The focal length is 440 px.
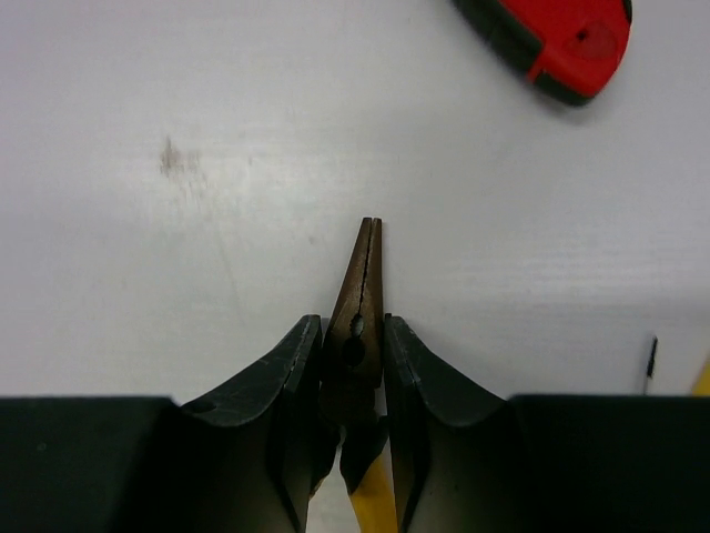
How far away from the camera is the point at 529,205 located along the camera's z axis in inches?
5.82

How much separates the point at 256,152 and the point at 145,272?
0.058 m

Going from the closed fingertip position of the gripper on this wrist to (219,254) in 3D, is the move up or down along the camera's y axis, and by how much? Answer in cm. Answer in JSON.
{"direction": "up", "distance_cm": 2.4}

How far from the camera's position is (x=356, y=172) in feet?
0.494

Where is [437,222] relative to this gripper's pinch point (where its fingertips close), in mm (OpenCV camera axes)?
(29, -35, 0)

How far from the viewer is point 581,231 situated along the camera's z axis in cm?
14.7

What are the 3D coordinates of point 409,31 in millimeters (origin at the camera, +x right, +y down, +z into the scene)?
(20, -81, 150)

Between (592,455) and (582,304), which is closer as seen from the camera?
(592,455)

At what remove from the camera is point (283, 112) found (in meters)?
0.152

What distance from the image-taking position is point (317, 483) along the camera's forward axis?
13.7 centimetres

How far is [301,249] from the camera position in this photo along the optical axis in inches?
5.96

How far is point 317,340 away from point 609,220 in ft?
0.347

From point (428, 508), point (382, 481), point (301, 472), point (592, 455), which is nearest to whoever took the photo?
point (592, 455)

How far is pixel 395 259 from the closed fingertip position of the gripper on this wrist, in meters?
0.027

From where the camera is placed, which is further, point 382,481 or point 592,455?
point 382,481

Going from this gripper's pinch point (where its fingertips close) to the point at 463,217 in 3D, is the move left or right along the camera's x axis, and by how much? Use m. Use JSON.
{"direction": "right", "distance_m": 0.038}

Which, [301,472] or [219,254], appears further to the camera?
[219,254]

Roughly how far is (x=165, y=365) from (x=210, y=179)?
0.068 meters

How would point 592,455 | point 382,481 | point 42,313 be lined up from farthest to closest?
point 42,313, point 382,481, point 592,455

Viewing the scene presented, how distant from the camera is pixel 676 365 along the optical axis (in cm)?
14.5

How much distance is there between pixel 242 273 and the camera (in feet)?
0.500

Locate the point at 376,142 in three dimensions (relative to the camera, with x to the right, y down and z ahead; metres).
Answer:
(0.009, -0.042, 0.150)

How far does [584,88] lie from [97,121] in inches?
6.48

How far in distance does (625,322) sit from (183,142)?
164 millimetres

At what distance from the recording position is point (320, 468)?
0.136m

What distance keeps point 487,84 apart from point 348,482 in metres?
0.138

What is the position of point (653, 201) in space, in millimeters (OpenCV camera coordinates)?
(102, -21, 146)
